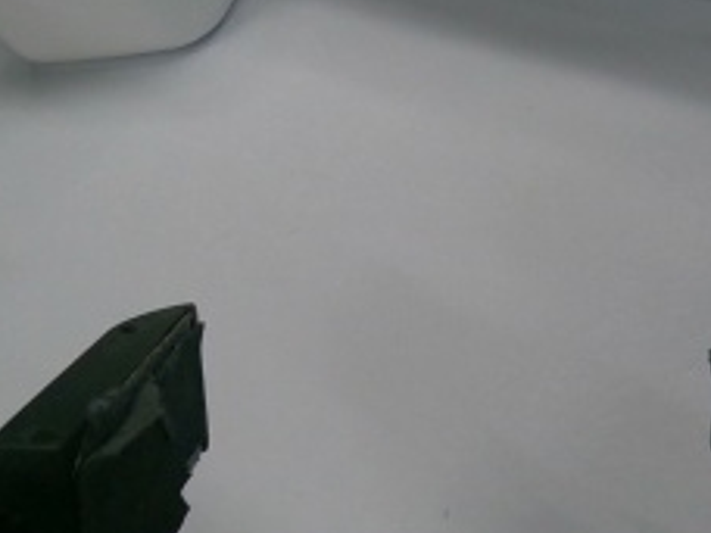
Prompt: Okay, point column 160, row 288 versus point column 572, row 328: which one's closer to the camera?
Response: Point column 572, row 328.

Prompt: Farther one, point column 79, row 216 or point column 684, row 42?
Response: Point column 79, row 216.

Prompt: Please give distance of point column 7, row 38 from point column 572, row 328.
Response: 10.8 inches.

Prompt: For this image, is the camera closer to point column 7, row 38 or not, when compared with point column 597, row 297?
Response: No.

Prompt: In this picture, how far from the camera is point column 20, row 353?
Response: 9.3 inches.

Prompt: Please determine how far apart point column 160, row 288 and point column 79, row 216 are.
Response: 2.3 inches.

